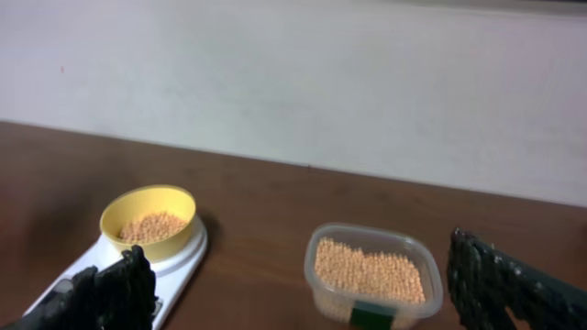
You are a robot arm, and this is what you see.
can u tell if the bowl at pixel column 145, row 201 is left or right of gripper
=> The answer is left.
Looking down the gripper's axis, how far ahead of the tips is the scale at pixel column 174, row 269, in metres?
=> 0.224 metres or so.
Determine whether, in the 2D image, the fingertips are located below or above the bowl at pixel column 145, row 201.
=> In the 2D image, the fingertips are below the bowl at pixel column 145, row 201.
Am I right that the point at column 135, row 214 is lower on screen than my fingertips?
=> No.
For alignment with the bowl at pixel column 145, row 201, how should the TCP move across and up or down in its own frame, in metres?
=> The alignment correction needed for the bowl at pixel column 145, row 201 in gripper coordinates is 0.219 metres to the left and 0.164 metres down.
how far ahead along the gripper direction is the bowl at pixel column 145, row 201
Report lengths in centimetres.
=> Still 30.6 centimetres.
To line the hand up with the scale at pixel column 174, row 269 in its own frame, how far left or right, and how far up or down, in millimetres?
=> It's 154 millimetres to the left and 219 millimetres down in the gripper's frame.
